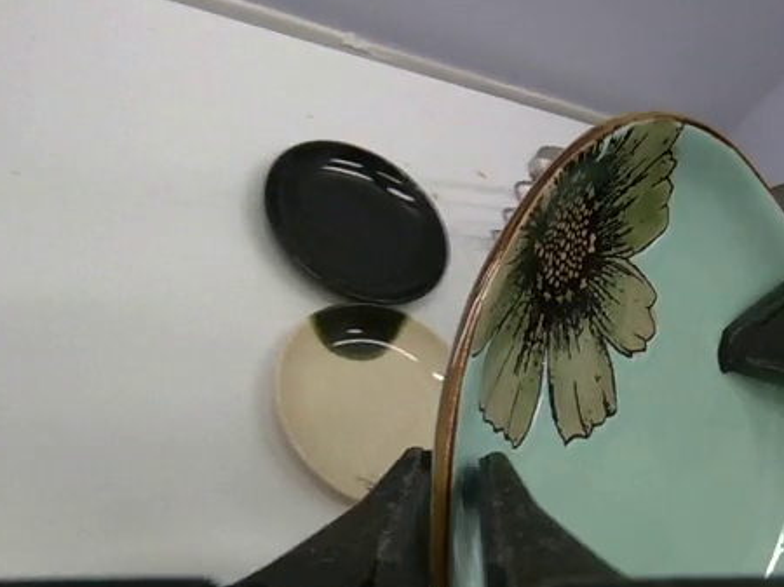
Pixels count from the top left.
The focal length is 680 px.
Q: is the gripper right of the small black plate seen at column 351, row 218? Return JSON.
A: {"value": true}
Q: To be placed on the cream round plate seen at column 359, row 380, does the small black plate seen at column 351, row 218 have to go down or up in the frame? Return JSON.
A: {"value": "down"}
Q: Which direction in the image should the cream round plate seen at column 359, row 380 move to be in line with the gripper? Say right or left. Return JSON.
A: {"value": "right"}
